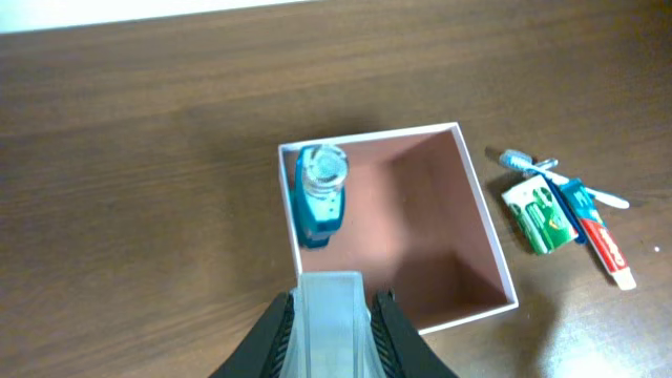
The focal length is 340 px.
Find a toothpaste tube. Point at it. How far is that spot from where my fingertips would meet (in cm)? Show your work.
Where the fingertips would meet: pixel (333, 310), depth: about 9.5 cm
Toothpaste tube: pixel (578, 198), depth: about 44.5 cm
Ahead = object depth - fingertip depth = 44.5 - 9.5 = 35.0 cm
Right of the fingertips: about 31.8 cm
Down from the fingertips: about -2.2 cm
Straight-line distance = sqrt(ahead^2 + right^2 + down^2) = sqrt(35.0^2 + 31.8^2 + (-2.2)^2) = 47.3 cm
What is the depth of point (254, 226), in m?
0.392
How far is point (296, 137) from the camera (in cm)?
43.6
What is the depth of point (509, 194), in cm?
42.7
